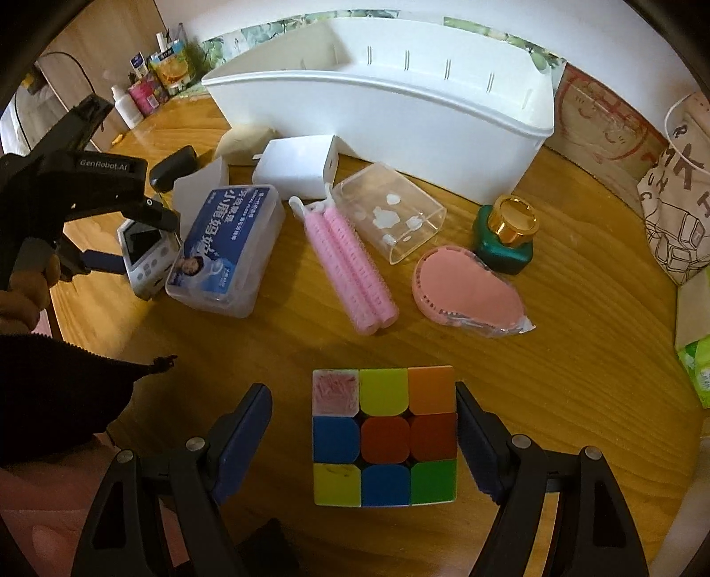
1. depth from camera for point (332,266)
154 mm
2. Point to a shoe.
shoe not visible
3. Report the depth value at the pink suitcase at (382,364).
not found
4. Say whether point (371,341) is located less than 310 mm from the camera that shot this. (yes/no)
yes
